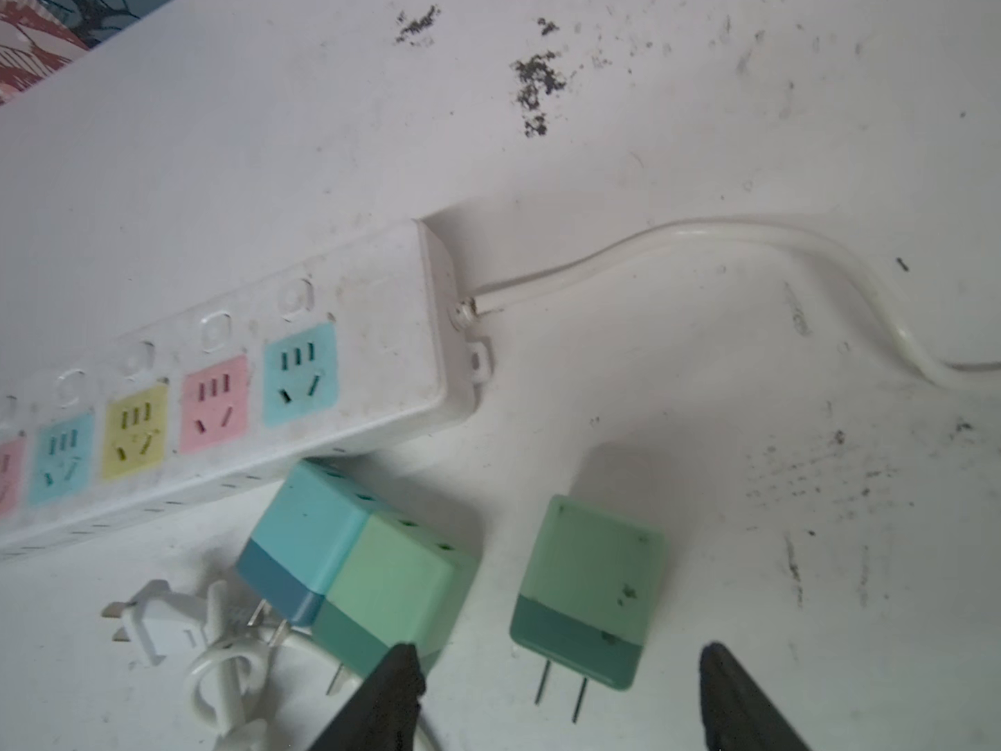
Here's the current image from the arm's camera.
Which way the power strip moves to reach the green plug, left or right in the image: right.
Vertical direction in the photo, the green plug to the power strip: up.
